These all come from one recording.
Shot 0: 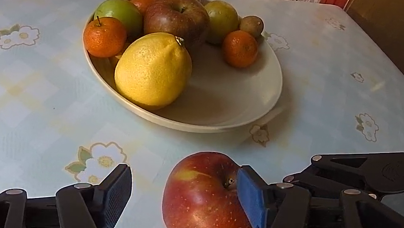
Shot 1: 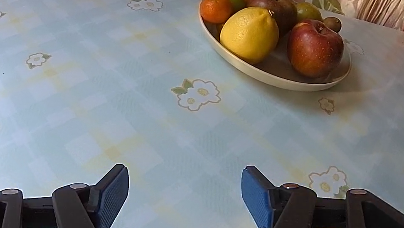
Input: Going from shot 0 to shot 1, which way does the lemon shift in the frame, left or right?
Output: right
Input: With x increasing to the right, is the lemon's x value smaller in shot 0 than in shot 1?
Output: yes
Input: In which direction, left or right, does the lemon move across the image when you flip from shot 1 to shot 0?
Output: left
